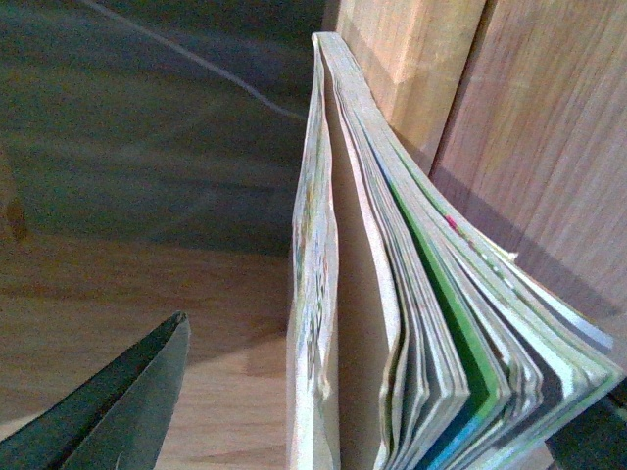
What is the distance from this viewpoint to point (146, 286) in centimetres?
42.3

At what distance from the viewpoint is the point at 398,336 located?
80mm

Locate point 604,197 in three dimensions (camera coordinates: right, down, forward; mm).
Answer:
(105, -15, 139)

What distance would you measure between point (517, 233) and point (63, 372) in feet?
1.153

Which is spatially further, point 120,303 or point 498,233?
point 120,303

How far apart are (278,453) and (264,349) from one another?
0.102 metres

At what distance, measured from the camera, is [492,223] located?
0.143 m

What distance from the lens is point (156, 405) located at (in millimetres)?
83

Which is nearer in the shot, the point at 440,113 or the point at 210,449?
the point at 440,113

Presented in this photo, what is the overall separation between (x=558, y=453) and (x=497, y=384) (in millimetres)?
30

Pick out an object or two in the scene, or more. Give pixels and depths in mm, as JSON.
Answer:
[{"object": "books", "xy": [410, 323], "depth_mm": 75}]

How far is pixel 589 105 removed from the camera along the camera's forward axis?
120 mm

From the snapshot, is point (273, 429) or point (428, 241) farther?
point (273, 429)

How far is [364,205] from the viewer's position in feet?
0.303

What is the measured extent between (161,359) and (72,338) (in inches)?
12.98

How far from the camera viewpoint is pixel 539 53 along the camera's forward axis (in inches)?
4.33

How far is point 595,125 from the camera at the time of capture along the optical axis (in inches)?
4.88

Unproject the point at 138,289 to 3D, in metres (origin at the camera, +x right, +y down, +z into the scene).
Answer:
(-0.187, 0.053, 0.417)
